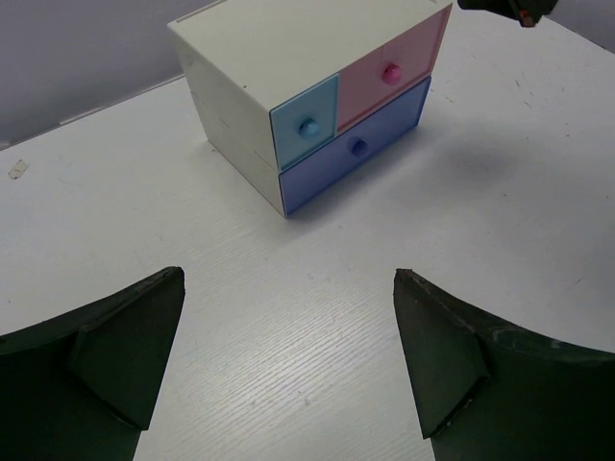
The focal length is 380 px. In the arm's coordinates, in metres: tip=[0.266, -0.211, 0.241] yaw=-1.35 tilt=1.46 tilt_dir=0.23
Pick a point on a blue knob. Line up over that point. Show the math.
Blue knob: at (310, 129)
Spot straight below the gripper: (300, 388)
Gap right in the picture ≈ 0.010 m
Gap up in the picture ≈ 0.196 m
Picture right, in the arm's axes = (cos(yaw), sin(yaw)) = (cos(-1.35), sin(-1.35)) = (0.219, -0.976)
Picture up, in the arm's axes = (-sin(yaw), cos(yaw)) = (0.976, 0.219)
Move = gap right × picture right + gap up × picture up = 0.010 × (0.219, -0.976) + 0.196 × (0.976, 0.219) = (0.193, 0.033) m
Goal = tip + move = (0.266, -0.211) + (0.193, 0.033) = (0.459, -0.178) m
Distance to move = √(0.193² + 0.033²) = 0.196 m
Lined up to begin with (within 0.02 m)? 0.196 ≥ 0.02, so no
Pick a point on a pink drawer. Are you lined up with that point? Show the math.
Pink drawer: at (382, 74)
Spot straight below the gripper: (300, 388)
Gap right in the picture ≈ 0.081 m
Gap up in the picture ≈ 0.265 m
Picture right, in the arm's axes = (cos(yaw), sin(yaw)) = (cos(-1.35), sin(-1.35)) = (0.219, -0.976)
Picture up, in the arm's axes = (-sin(yaw), cos(yaw)) = (0.976, 0.219)
Move = gap right × picture right + gap up × picture up = 0.081 × (0.219, -0.976) + 0.265 × (0.976, 0.219) = (0.276, -0.021) m
Goal = tip + move = (0.266, -0.211) + (0.276, -0.021) = (0.542, -0.232) m
Distance to move = √(0.276² + (-0.021)²) = 0.277 m
Lined up (within 0.02 m)? 0.277 ≥ 0.02, so no
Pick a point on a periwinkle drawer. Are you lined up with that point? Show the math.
Periwinkle drawer: at (333, 160)
Spot straight below the gripper: (300, 388)
Gap right in the picture ≈ 0.035 m
Gap up in the picture ≈ 0.229 m
Picture right, in the arm's axes = (cos(yaw), sin(yaw)) = (cos(-1.35), sin(-1.35)) = (0.219, -0.976)
Picture up, in the arm's axes = (-sin(yaw), cos(yaw)) = (0.976, 0.219)
Move = gap right × picture right + gap up × picture up = 0.035 × (0.219, -0.976) + 0.229 × (0.976, 0.219) = (0.231, 0.016) m
Goal = tip + move = (0.266, -0.211) + (0.231, 0.016) = (0.497, -0.195) m
Distance to move = √(0.231² + 0.016²) = 0.232 m
Lined up (within 0.02 m)? 0.232 ≥ 0.02, so no
